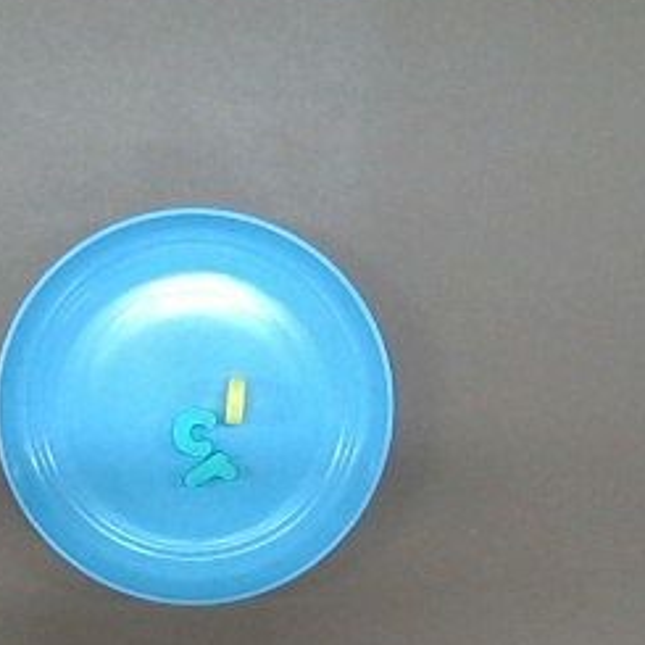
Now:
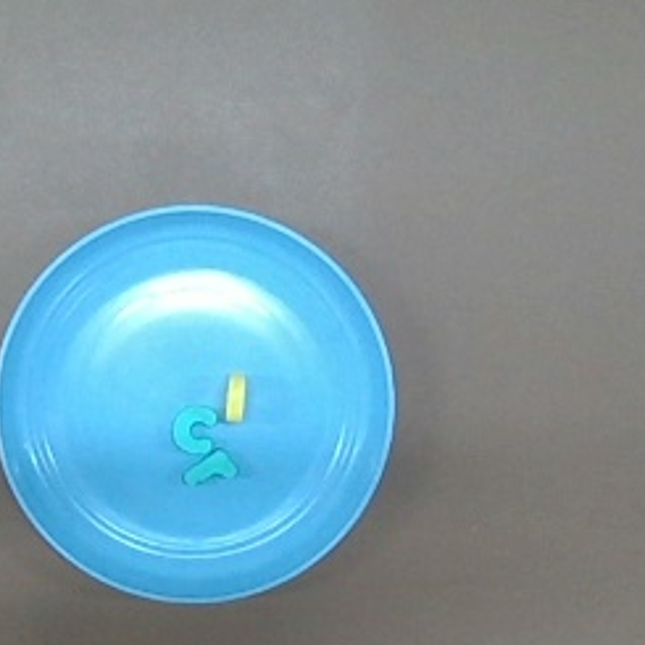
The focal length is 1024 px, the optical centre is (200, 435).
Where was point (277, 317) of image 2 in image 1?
[277, 319]
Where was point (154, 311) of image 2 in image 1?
[153, 314]
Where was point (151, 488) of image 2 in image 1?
[151, 490]
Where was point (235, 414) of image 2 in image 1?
[235, 416]
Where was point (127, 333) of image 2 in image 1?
[127, 335]
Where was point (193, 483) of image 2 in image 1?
[193, 485]
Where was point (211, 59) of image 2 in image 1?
[211, 62]
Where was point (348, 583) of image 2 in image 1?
[348, 585]
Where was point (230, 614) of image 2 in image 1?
[230, 616]
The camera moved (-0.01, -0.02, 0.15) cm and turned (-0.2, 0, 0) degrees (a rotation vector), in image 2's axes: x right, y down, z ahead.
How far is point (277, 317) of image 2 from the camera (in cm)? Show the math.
Same point in image 1: (277, 319)
Lens distortion: small
With the camera's turn undone = (277, 319) rotated by (0.2, 0, 0) degrees = (277, 315)
Parallax in y = 315 - 317 = -2 px, too small to triangulate
Estimated depth ≈ 51.4 cm
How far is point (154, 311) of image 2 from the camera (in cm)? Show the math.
Same point in image 1: (153, 314)
Lens distortion: small
With the camera's turn undone = (153, 314) rotated by (0.2, 0, 0) degrees = (153, 310)
Parallax in x = 153 - 154 = -1 px, too small to triangulate
Estimated depth ≈ 51.3 cm
